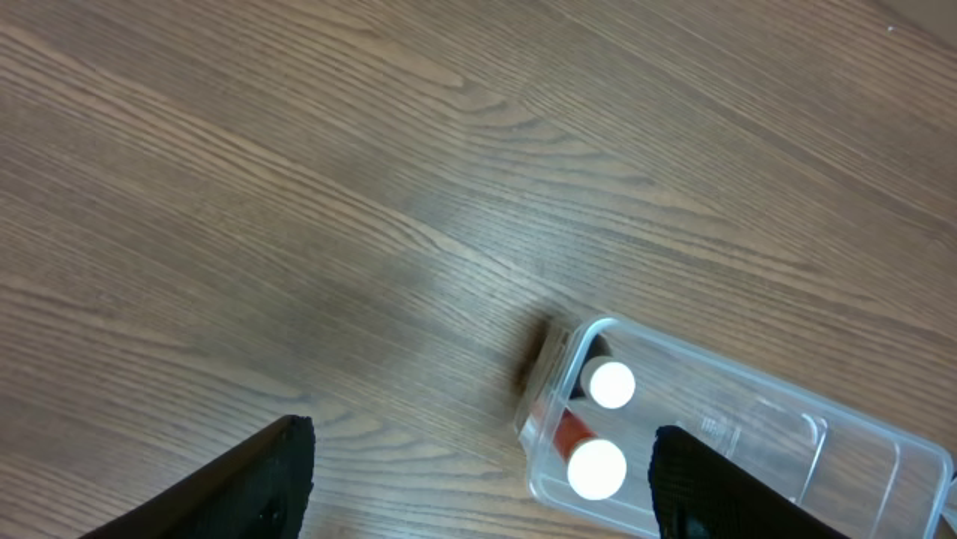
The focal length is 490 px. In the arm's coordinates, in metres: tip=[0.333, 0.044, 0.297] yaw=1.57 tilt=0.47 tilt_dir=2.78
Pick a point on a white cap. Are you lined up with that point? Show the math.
White cap: at (595, 461)
Spot straight below the gripper: (412, 306)
Error right in the image ≈ 0.099 m
Error up in the image ≈ -0.078 m
Image right, in the arm's axes = (cos(yaw), sin(yaw)) = (cos(1.57), sin(1.57)) = (0.001, 1.000)
Image up, in the arm's axes = (-sin(yaw), cos(yaw)) = (-1.000, 0.001)
Move = error right × image right + error up × image up = 0.099 × (0.001, 1.000) + (-0.078) × (-1.000, 0.001) = (0.078, 0.099) m
New position = tip + move = (0.333, 0.044) + (0.078, 0.099) = (0.411, 0.143) m
Length of the move = √(0.078² + 0.099²) = 0.126 m
Lined up (within 0.02 m)? 0.126 ≥ 0.02, so no
